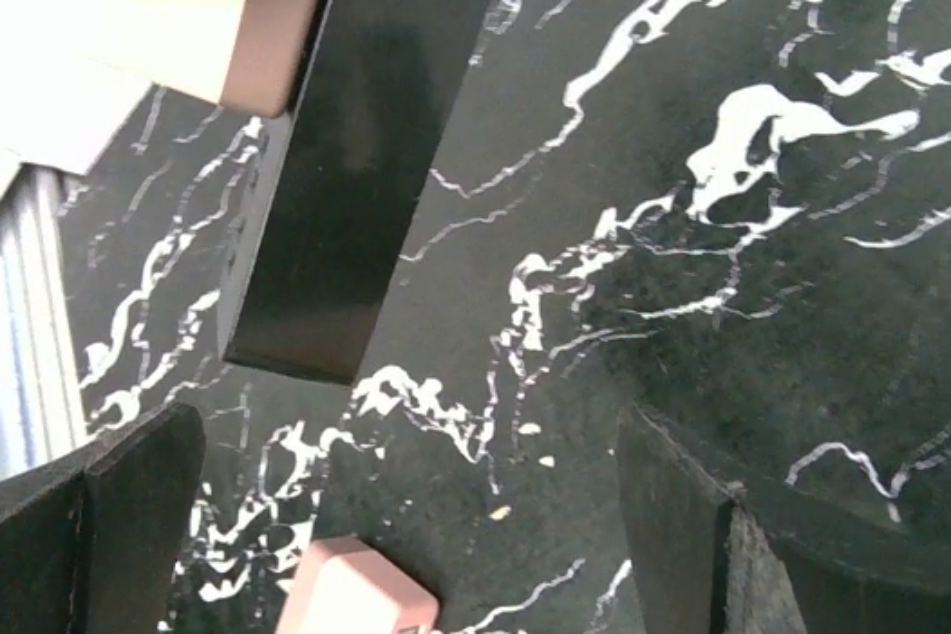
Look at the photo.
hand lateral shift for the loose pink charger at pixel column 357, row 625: 2 centimeters to the left
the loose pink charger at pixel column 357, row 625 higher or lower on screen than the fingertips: lower
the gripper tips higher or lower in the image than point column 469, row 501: higher
